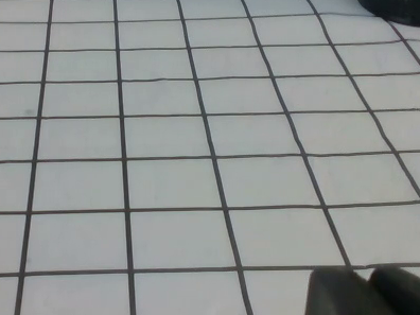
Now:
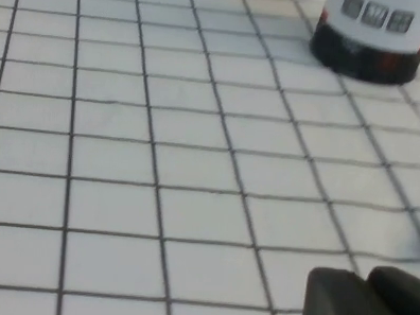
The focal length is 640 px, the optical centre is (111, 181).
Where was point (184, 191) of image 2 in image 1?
[242, 159]
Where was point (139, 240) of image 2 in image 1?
[202, 212]
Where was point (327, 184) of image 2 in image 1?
[391, 134]
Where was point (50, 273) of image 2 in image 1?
[118, 254]
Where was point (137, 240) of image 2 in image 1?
[200, 213]
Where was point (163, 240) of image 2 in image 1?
[227, 210]
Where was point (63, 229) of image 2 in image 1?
[125, 210]
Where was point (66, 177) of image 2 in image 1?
[121, 159]
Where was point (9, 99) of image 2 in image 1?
[56, 89]
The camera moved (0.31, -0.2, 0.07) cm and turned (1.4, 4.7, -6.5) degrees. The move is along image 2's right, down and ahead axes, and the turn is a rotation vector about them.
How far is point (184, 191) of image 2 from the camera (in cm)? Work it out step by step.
Match in image 1: (242, 159)
Lens distortion: small
Without the rotation = (242, 159) rotated by (-1.4, -4.7, 6.5) degrees = (189, 187)
Shift in x = 189 - 184 = 5 px, too small to triangulate
Depth: about 35.0 cm
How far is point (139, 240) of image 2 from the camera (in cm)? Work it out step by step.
Match in image 1: (202, 212)
Lens distortion: small
Without the rotation = (202, 212) rotated by (-1.4, -4.7, 6.5) degrees = (144, 234)
Shift in y = 234 - 240 = -6 px, too small to triangulate
Depth: about 31.6 cm
